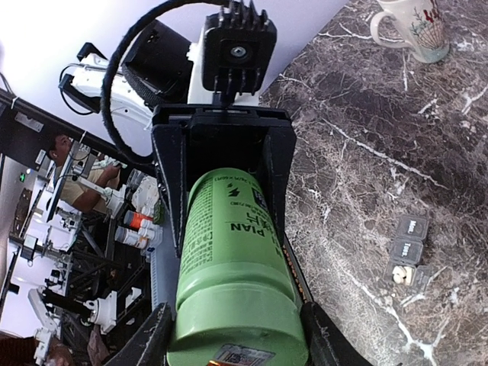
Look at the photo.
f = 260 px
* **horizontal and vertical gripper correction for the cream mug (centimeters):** right: 25.5, then up: 18.6
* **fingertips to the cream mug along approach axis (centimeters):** 27.1
